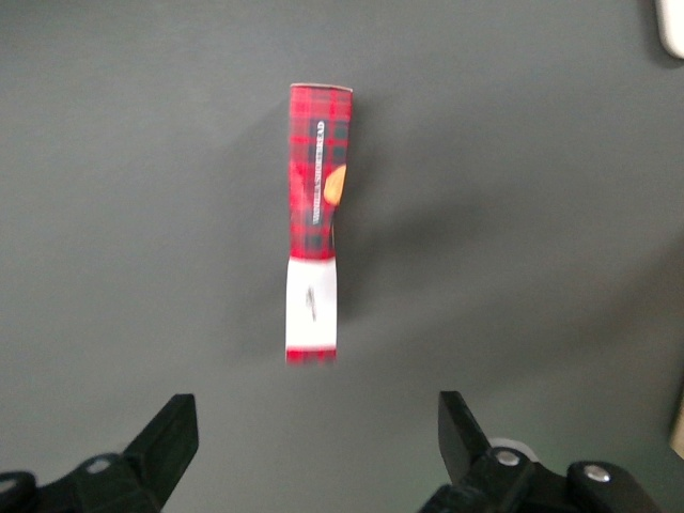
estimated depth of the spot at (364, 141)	15 inches
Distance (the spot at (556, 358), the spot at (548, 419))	3 inches
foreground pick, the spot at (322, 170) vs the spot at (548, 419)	the spot at (322, 170)
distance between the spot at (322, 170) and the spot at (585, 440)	20 inches
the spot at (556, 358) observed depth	19 inches
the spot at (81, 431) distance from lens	18 inches
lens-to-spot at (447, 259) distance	17 inches
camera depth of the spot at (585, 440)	21 inches
